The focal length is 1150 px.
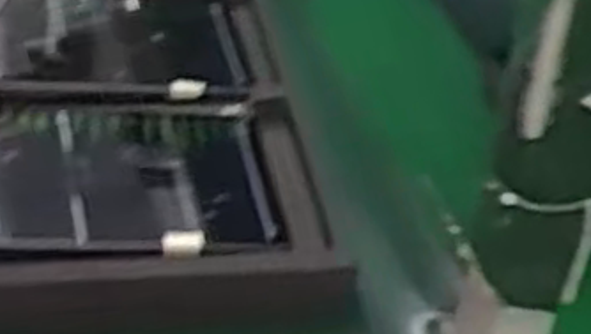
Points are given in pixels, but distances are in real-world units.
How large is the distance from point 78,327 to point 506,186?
277 mm

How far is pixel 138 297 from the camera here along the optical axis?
2.364 feet

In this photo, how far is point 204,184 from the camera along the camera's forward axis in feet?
2.716

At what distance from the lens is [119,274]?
2.374 feet

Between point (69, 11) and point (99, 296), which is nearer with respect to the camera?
point (99, 296)

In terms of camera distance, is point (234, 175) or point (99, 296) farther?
point (234, 175)

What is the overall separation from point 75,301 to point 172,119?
0.223m

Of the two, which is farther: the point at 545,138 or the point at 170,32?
the point at 170,32

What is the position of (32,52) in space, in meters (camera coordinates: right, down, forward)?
(-0.217, -0.095, 0.938)

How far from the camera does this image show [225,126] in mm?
889

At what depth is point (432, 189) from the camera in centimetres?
89.6

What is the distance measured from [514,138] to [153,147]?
318 mm

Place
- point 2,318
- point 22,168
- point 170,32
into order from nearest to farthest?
point 2,318 < point 22,168 < point 170,32

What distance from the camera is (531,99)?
1.904ft

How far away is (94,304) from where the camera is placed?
715 millimetres

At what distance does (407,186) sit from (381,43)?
0.211m

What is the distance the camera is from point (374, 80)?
1.016 metres

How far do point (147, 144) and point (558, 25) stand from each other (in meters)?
0.375

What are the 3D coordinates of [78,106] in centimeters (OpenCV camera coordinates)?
(-16.7, -4.6, 88.0)

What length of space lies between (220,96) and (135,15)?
15.4cm

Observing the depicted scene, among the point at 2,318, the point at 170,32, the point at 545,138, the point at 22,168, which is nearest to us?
the point at 545,138

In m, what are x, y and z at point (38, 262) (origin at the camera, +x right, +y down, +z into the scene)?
(-0.162, 0.060, 0.721)

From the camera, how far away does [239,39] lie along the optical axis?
3.378 ft
